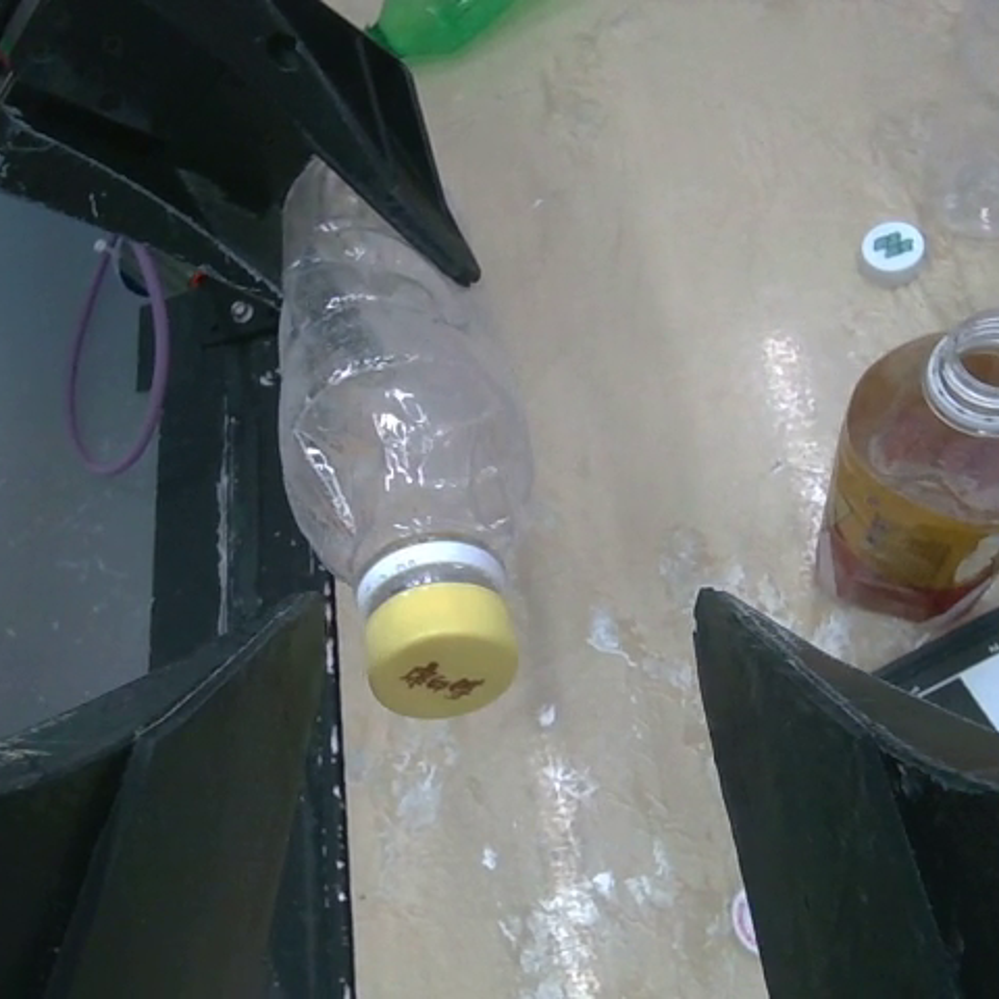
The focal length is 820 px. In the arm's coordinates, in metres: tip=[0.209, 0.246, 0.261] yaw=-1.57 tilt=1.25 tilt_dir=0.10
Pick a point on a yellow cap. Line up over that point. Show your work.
Yellow cap: at (440, 639)
Spot straight below the gripper: (520, 622)
Error right in the image ≈ -0.013 m
Error up in the image ≈ -0.004 m
Image right, in the arm's axes = (cos(yaw), sin(yaw)) = (cos(-1.57), sin(-1.57)) = (0.001, -1.000)
Image up, in the arm's axes = (-sin(yaw), cos(yaw)) = (1.000, 0.001)
Move = error right × image right + error up × image up = -0.013 × (0.001, -1.000) + (-0.004) × (1.000, 0.001) = (-0.004, 0.013) m
Goal = tip + move = (0.209, 0.246) + (-0.004, 0.013) = (0.205, 0.259) m
Distance to move = √((-0.004)² + 0.013²) = 0.014 m
Lined up to begin with (within 0.02 m)? 0.014 < 0.02, so yes
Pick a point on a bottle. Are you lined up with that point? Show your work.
Bottle: at (962, 425)
Spot straight below the gripper: (520, 622)
Error right in the image ≈ 0.102 m
Error up in the image ≈ 0.061 m
Image right, in the arm's axes = (cos(yaw), sin(yaw)) = (cos(-1.57), sin(-1.57)) = (0.001, -1.000)
Image up, in the arm's axes = (-sin(yaw), cos(yaw)) = (1.000, 0.001)
Move = error right × image right + error up × image up = 0.102 × (0.001, -1.000) + 0.061 × (1.000, 0.001) = (0.061, -0.102) m
Goal = tip + move = (0.209, 0.246) + (0.061, -0.102) = (0.270, 0.144) m
Distance to move = √(0.061² + (-0.102)²) = 0.119 m
Lined up (within 0.02 m)? 0.119 ≥ 0.02, so no
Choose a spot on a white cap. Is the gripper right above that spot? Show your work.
White cap: at (893, 250)
Spot straight below the gripper: (520, 622)
Error right in the image ≈ 0.130 m
Error up in the image ≈ 0.227 m
Image right, in the arm's axes = (cos(yaw), sin(yaw)) = (cos(-1.57), sin(-1.57)) = (0.001, -1.000)
Image up, in the arm's axes = (-sin(yaw), cos(yaw)) = (1.000, 0.001)
Move = error right × image right + error up × image up = 0.130 × (0.001, -1.000) + 0.227 × (1.000, 0.001) = (0.227, -0.130) m
Goal = tip + move = (0.209, 0.246) + (0.227, -0.130) = (0.436, 0.116) m
Distance to move = √(0.227² + (-0.130)²) = 0.262 m
Lined up (within 0.02 m)? 0.262 ≥ 0.02, so no
